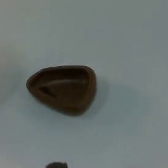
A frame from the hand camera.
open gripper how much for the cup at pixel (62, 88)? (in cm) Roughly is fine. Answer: 9cm.
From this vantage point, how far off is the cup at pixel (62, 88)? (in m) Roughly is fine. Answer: 0.50m.
